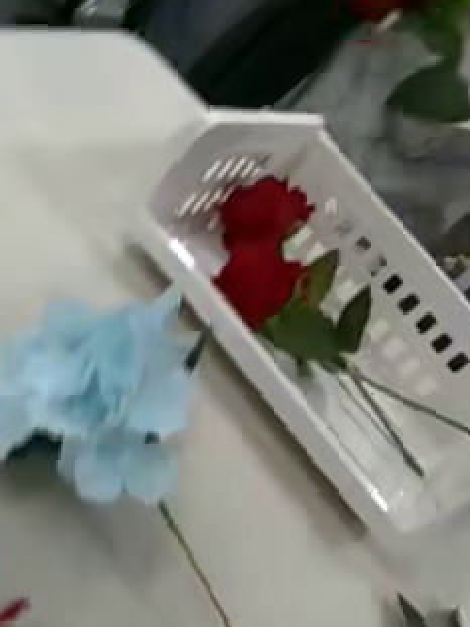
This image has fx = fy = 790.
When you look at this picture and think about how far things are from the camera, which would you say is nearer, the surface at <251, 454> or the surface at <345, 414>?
surface at <251, 454>
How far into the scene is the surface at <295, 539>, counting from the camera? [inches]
22.1
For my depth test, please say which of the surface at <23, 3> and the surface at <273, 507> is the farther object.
surface at <23, 3>
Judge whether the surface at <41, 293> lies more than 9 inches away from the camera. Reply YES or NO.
YES
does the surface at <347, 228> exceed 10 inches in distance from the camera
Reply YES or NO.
YES
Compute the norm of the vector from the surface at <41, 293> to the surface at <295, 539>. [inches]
9.8
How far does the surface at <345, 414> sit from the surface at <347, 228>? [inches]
8.5
